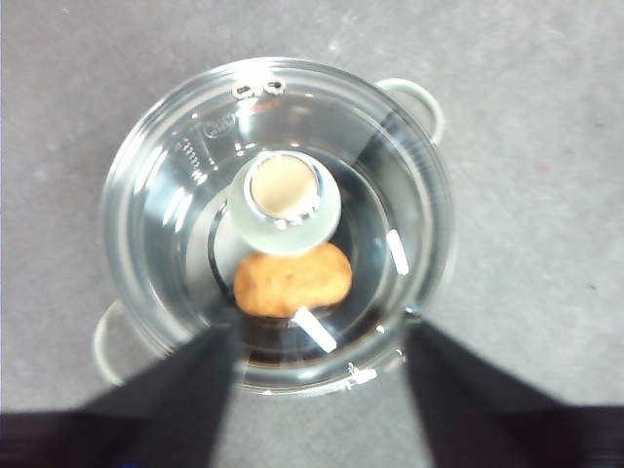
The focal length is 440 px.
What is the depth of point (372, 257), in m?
0.389
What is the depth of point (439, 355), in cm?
9.9
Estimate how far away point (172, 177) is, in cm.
33.3
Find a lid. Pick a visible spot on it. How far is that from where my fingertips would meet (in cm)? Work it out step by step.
Where the fingertips would meet: at (319, 324), depth ~ 13.3 cm
Lid: at (176, 246), depth ~ 35.4 cm
Forward = object depth - fingertip depth = 35.4 - 13.3 = 22.1 cm
Right of the fingertips ~ -11.4 cm
Down from the fingertips ~ -1.8 cm
Distance = sqrt(forward**2 + right**2 + down**2) = sqrt(22.1**2 + (-11.4)**2 + (-1.8)**2) = 24.9 cm
